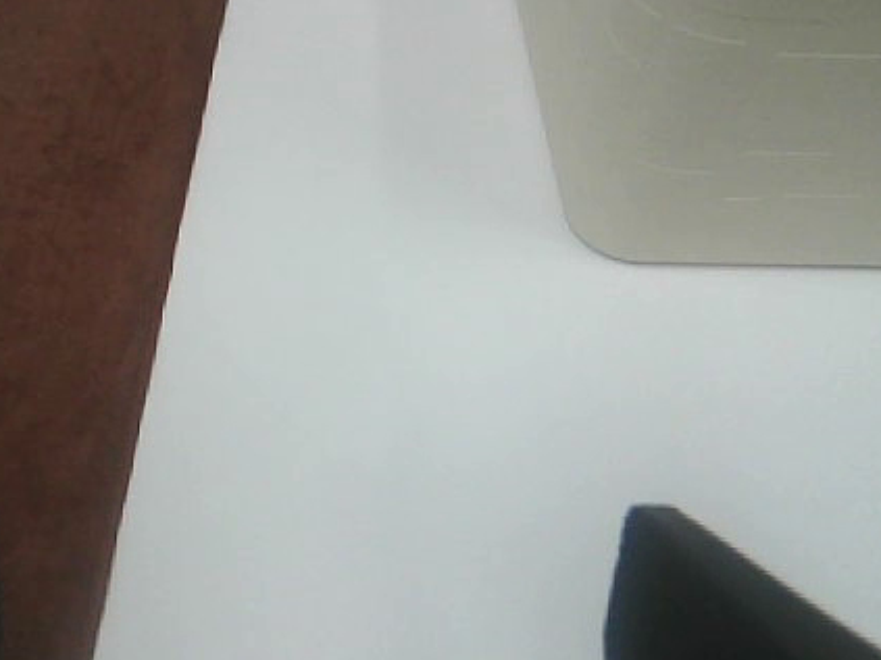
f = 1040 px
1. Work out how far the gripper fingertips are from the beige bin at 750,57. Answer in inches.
About 13.3 in.
